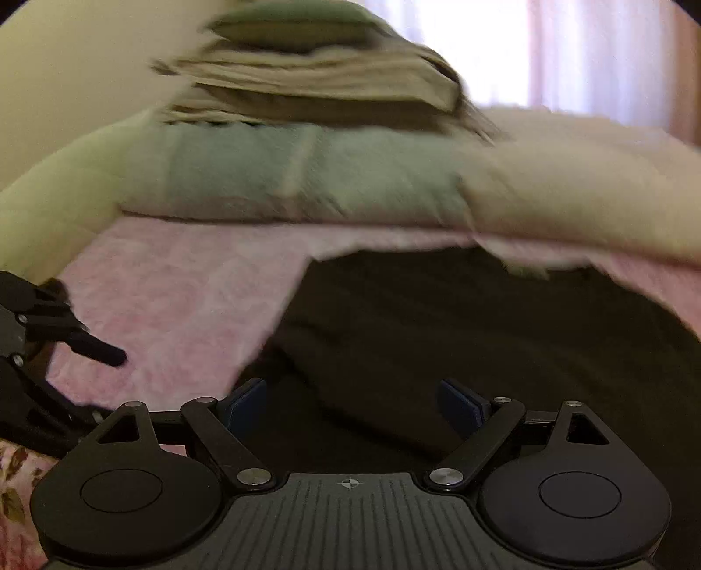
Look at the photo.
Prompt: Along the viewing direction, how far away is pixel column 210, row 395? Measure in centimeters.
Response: Approx. 26.6 cm.

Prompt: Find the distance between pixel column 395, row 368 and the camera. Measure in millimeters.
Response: Approx. 256 mm.

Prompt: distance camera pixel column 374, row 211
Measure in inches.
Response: Approx. 17.8 in.

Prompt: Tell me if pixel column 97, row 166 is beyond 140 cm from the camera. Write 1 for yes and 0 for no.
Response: 0

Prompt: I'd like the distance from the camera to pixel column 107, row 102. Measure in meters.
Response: Approx. 0.663 m.

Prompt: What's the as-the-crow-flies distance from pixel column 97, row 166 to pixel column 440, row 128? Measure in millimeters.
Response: Approx. 802 mm.

